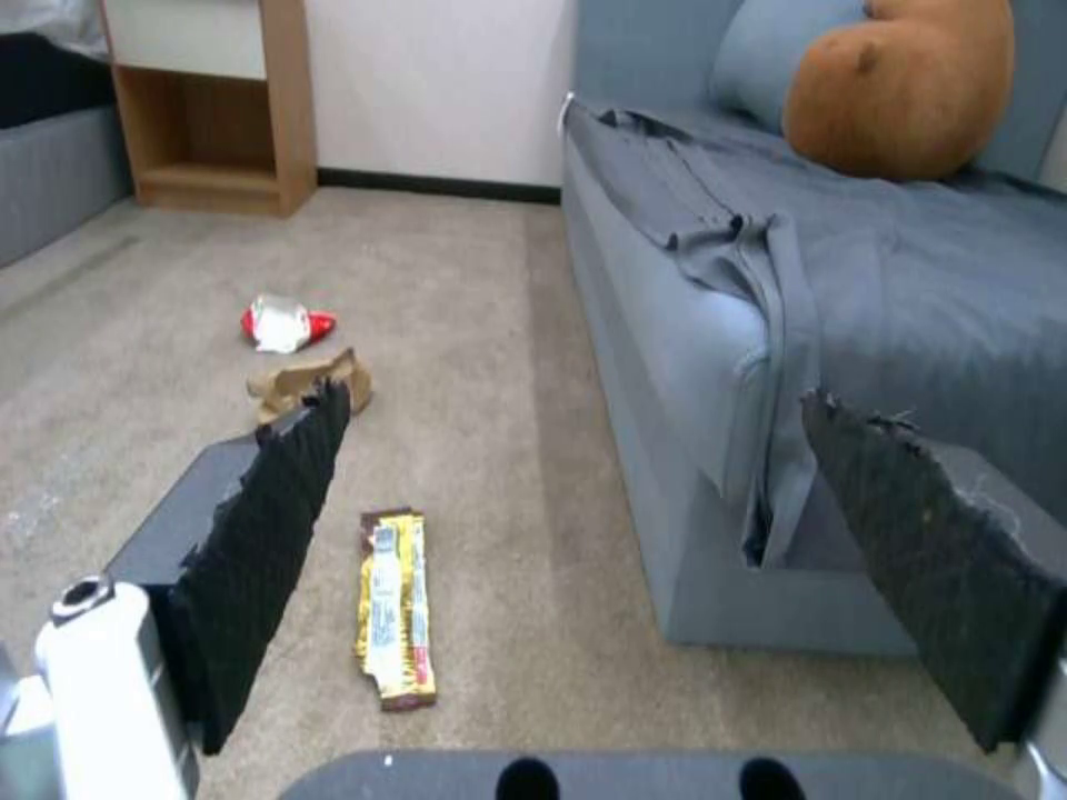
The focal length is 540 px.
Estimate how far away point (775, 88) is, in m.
1.20
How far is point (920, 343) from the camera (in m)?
0.41
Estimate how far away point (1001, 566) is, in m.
0.08
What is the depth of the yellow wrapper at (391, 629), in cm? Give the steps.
True size: about 20.3 cm
Edges: (384, 512), (397, 709)
Size in the image = sqrt((397 - 384)^2 + (709 - 512)^2) = 197 px
Depth = focal length * true size / size in the image = 540 * 20.3 / 197 = 55.6 cm
